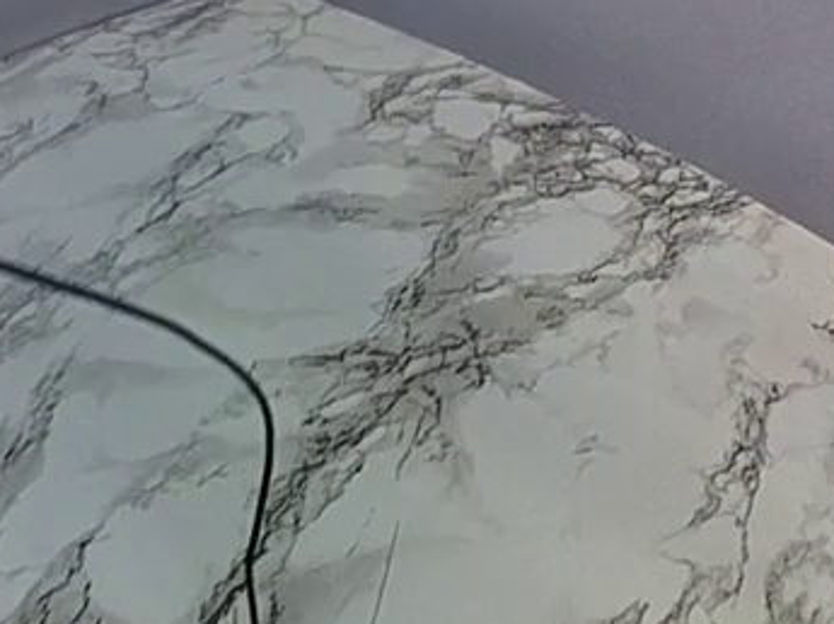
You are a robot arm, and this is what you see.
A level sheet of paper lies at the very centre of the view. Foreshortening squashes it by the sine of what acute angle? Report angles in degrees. 41
